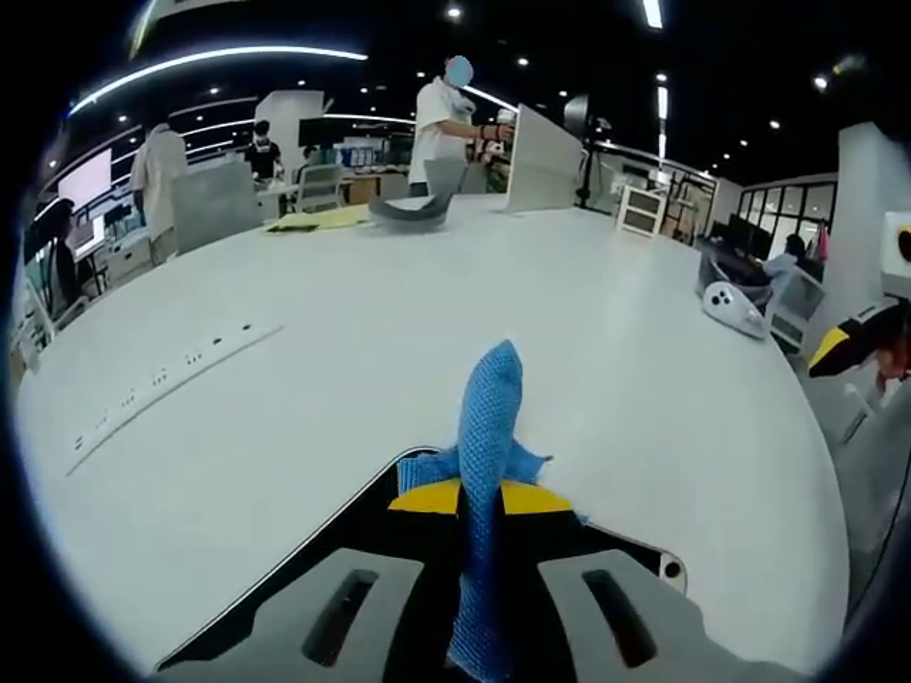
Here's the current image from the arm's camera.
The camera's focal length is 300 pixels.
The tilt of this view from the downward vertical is 57 degrees.
